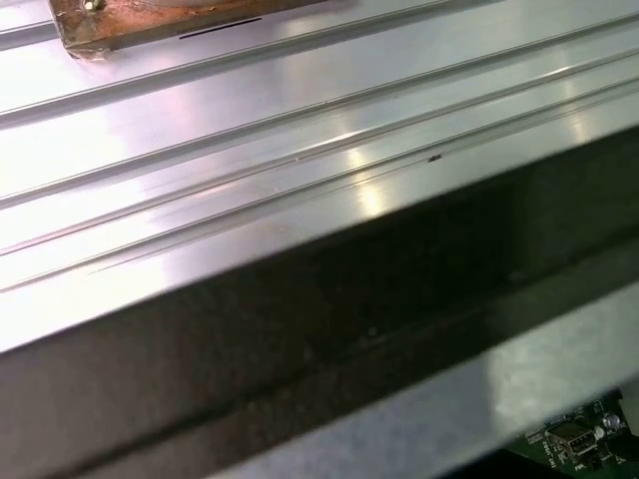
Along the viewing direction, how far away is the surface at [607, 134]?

The depth is 238 mm.

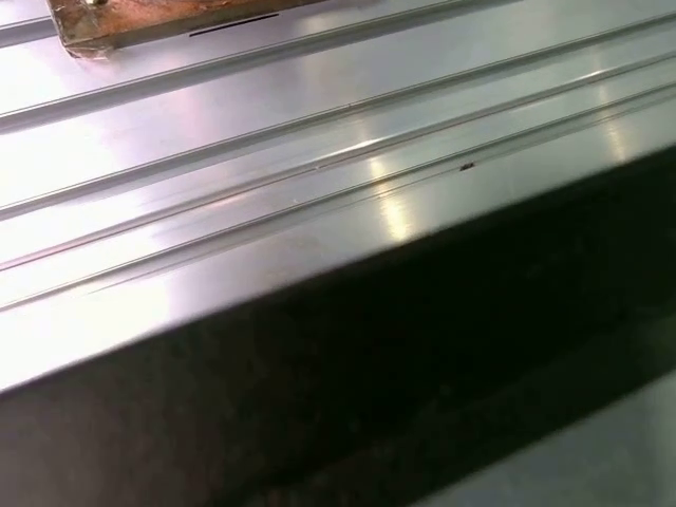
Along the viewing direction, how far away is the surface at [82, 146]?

The depth is 184 mm.

